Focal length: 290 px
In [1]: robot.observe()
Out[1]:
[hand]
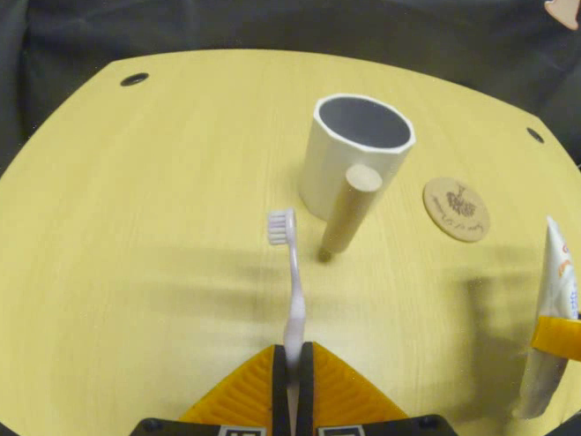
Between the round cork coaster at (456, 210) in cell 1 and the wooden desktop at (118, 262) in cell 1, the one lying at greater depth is the round cork coaster.
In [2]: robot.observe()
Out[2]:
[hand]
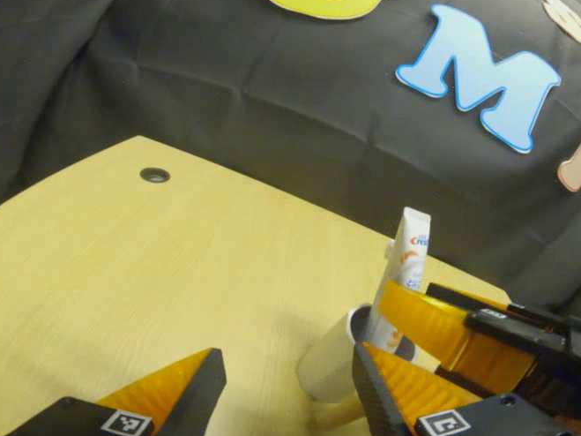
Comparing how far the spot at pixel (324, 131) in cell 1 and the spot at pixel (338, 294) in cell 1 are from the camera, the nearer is the spot at pixel (324, 131) in cell 1.
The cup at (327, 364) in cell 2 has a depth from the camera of 23.3 centimetres.
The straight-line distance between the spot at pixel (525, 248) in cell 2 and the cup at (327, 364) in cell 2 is 71.8 centimetres.
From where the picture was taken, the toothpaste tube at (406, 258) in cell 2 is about 19.0 centimetres away.
